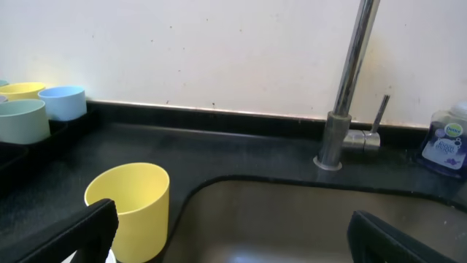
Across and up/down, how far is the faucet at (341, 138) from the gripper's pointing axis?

right: 16.9 centimetres; down: 11.2 centimetres

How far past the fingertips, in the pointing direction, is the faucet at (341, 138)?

approx. 26.8 centimetres

